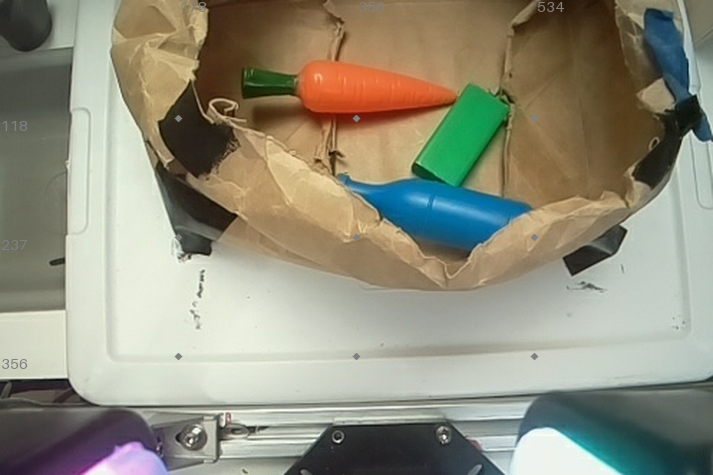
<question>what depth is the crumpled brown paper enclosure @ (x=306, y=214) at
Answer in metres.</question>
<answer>0.171</answer>
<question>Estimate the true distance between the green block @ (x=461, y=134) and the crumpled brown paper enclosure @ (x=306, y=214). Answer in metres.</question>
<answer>0.148</answer>
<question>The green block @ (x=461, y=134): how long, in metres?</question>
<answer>0.064</answer>
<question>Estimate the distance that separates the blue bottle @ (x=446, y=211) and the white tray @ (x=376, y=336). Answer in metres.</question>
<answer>0.086</answer>
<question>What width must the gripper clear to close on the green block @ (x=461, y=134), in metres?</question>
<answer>0.031</answer>
